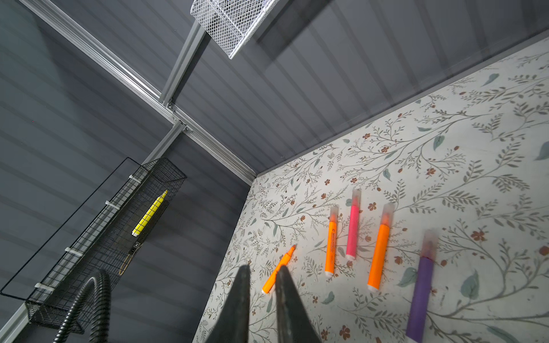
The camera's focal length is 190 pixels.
Sweeping a vertical line from the image's left edge toward its right, would it reach the slim orange pen seen at x=332, y=229 before the purple pen seen at x=422, y=289?
Answer: yes
Raising the minimum range of a depth filter until one of the pink pen seen at x=355, y=205 or the purple pen seen at x=422, y=289 is dropped, which goes first?
Answer: the purple pen
Is a leftward move in the image the correct choice for getting from the purple pen seen at x=422, y=289 to the slim orange pen seen at x=332, y=229?
Answer: yes
Scanning this photo from top to bottom, which of the slim orange pen seen at x=332, y=229 or the purple pen seen at x=422, y=289 do you reach last?
Answer: the purple pen
Stretching a string straight from the camera to each, which of the slim orange pen seen at x=332, y=229 or the purple pen seen at x=422, y=289 needs more string?
Answer: the slim orange pen
